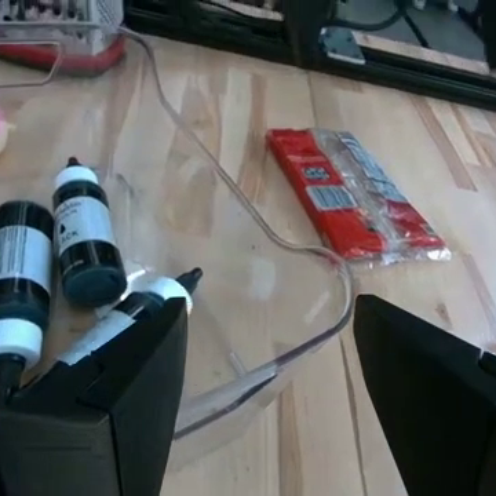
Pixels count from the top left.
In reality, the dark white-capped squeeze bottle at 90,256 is 0.03 m wide.
